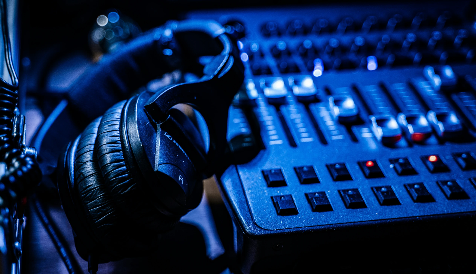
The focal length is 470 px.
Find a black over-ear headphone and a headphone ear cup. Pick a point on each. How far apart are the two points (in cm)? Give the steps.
Black over-ear headphone: pixel (147, 142), depth ≈ 25.4 cm
Headphone ear cup: pixel (95, 198), depth ≈ 25.7 cm
Difference across the image ≈ 4.2 cm
Depth difference = 25.7 − 25.4 = 0.3 cm
Total distance = √(difference across the image² + depth difference²) = √(4.2² + 0.3²) = 4.2 cm
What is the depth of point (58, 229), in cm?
32.3
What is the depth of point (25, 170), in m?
0.221
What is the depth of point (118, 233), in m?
0.259
